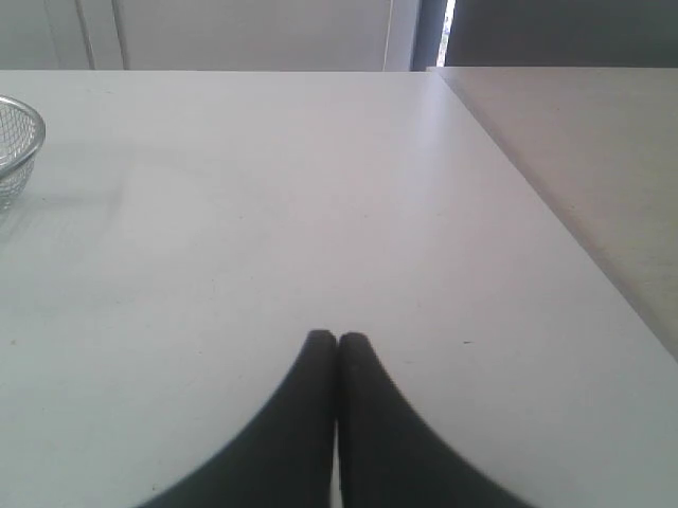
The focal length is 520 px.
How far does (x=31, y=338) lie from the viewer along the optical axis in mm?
325

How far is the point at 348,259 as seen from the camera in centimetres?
40.0

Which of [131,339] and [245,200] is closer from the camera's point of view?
[131,339]

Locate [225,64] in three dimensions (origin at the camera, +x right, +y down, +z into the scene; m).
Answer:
(-0.200, -0.298, 0.932)

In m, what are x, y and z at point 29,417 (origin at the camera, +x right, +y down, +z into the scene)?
(-0.165, 0.100, 0.282)

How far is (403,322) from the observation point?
0.350 meters

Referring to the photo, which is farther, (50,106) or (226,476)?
(50,106)

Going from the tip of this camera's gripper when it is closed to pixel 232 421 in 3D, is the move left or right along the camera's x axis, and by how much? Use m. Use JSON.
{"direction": "left", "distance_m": 0.057}

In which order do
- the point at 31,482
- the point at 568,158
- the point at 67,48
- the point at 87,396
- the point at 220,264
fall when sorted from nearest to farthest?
the point at 31,482, the point at 87,396, the point at 220,264, the point at 568,158, the point at 67,48

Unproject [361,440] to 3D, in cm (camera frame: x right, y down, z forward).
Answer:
(0.3, 2.9, 7.4)

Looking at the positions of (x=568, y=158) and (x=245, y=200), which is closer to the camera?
(x=245, y=200)

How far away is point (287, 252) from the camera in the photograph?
15.91 inches

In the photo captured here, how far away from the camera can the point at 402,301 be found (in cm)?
36.6

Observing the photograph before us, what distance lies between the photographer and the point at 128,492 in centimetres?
25.3

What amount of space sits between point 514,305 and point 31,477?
0.302m

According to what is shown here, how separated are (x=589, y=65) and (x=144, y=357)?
93.2cm

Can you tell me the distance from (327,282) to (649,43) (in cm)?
87.2

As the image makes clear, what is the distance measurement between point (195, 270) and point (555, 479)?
0.861ft

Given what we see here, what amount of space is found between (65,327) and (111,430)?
8.9cm

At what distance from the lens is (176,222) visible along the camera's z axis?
1.407 feet

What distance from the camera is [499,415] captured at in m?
0.295

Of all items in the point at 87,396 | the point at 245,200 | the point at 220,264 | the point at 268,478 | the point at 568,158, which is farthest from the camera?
the point at 568,158

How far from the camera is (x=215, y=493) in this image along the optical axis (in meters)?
0.062

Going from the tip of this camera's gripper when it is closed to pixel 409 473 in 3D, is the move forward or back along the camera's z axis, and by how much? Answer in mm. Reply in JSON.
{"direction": "back", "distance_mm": 58}

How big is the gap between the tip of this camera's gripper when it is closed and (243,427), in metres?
0.185

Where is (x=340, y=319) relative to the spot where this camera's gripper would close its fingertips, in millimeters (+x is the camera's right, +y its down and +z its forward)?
(2, 27, 229)

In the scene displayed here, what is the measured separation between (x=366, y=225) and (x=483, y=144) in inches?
8.19
